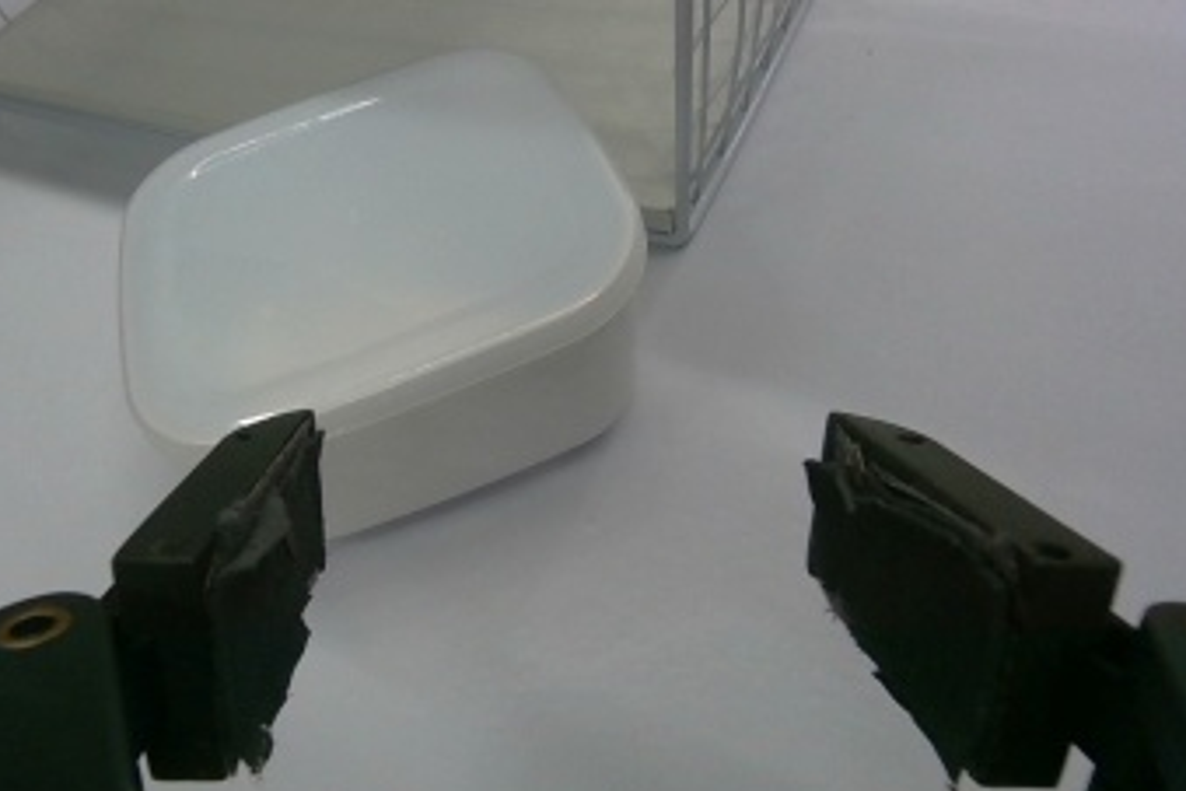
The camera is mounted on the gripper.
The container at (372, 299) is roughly 123 millimeters across.
